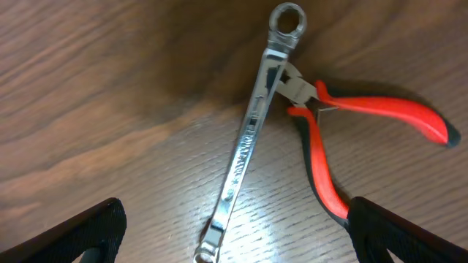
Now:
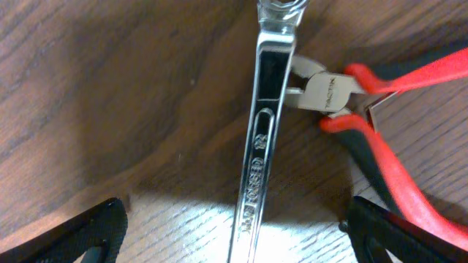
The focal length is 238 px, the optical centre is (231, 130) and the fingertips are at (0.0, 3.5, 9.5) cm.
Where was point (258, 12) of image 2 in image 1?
[266, 36]
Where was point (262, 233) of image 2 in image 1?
[246, 180]
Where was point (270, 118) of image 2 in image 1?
[261, 102]
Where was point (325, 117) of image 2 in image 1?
[291, 105]
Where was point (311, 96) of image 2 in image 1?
[288, 89]
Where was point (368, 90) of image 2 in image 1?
[321, 99]
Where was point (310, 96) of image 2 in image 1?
[287, 89]
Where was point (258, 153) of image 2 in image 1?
[252, 122]
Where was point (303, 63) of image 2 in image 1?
[290, 68]
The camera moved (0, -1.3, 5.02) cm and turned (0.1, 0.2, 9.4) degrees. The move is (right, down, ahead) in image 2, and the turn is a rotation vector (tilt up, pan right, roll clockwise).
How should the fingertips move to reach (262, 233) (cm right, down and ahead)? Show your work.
Same point in image 1: (246, 180)
Lens distortion: small
Corrected for the turn = (246, 180) rotated by (-0.1, -0.2, -9.4) degrees = (253, 177)
Disparity in y = 177 - 233 = -56 px
Pixels from centre = 177 - 130 = 47 px
Depth = (focal length * move down - pixels from centre * move ahead) / disparity = (238 * (-1.3) - 47 * 5.02) / (-56) = (-309.4 - 235.94) / (-56) = -545.34 / (-56) = 9.7 cm
Right of the camera = (x - centre x) * depth / focal length = (262 - 231) * 9.7 / 238 = 1.3 cm
Down from the camera = (y - centre y) * depth / focal length = (233 - 130) * 9.7 / 238 = 4.2 cm
Offset = (right, down, depth) - fingertips = (1.3, 4.2, 9.7) - (0.0, 3.5, 9.5) = (1.3, 0.7, 0.2) cm
Would closing now pinch that exact spot? yes
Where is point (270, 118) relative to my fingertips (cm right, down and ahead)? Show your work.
Same point in image 1: (261, 102)
Lens distortion: small
Corrected for the turn = (261, 102) rotated by (-0.1, -0.2, -9.4) degrees = (255, 98)
Disparity in y = 98 - 118 = -20 px
Pixels from centre = 98 - 130 = -32 px
Depth = (focal length * move down - pixels from centre * move ahead) / disparity = (238 * (-1.3) - (-32) * 5.02) / (-20) = (-309.4 - (-160.64)) / (-20) = -148.76 / (-20) = 7.4 cm
Right of the camera = (x - centre x) * depth / focal length = (270 - 231) * 7.4 / 238 = 1.2 cm
Down from the camera = (y - centre y) * depth / focal length = (118 - 130) * 7.4 / 238 = -0.4 cm
Offset = (right, down, depth) - fingertips = (1.2, -0.4, 7.4) - (0.0, 3.5, 9.5) = (1.2, -3.9, -2.1) cm
Would closing now pinch that exact spot? no
